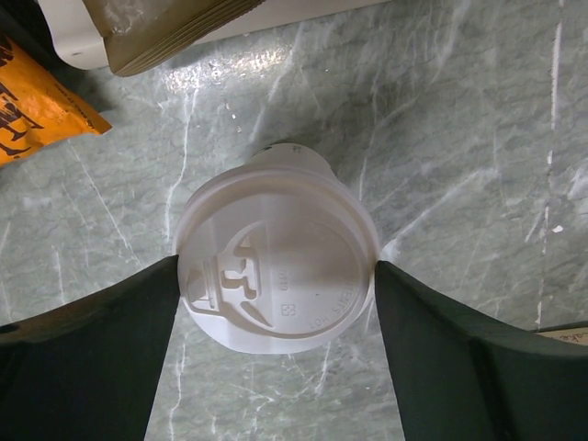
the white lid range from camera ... 5.5 inches
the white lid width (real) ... 3.1 inches
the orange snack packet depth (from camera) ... 7.9 inches
